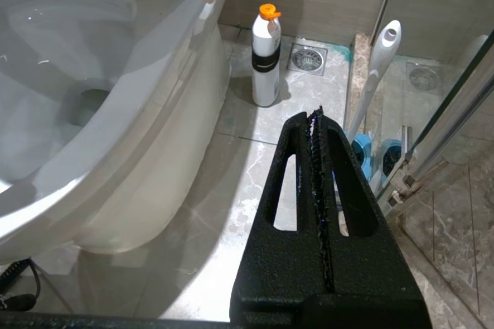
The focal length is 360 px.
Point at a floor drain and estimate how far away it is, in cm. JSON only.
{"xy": [306, 59], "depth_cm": 99.1}
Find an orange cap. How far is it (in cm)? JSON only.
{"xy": [267, 11], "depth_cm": 68.0}
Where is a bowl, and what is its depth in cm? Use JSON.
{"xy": [27, 81], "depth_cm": 58.0}
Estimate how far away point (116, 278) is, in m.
0.69
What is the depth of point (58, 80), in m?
0.61
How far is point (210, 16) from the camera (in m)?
0.53
